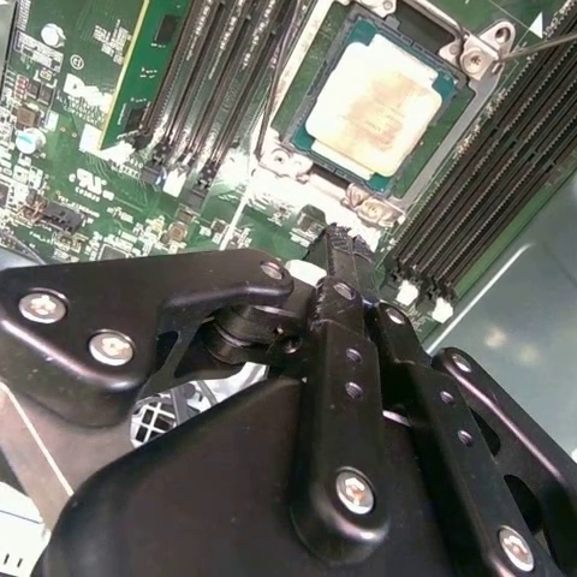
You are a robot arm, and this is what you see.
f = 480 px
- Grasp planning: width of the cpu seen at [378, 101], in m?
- 0.043 m
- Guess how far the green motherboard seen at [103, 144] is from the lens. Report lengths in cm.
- 17.1 cm
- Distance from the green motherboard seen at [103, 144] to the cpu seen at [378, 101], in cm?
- 10.3 cm
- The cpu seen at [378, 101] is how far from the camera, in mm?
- 184 mm
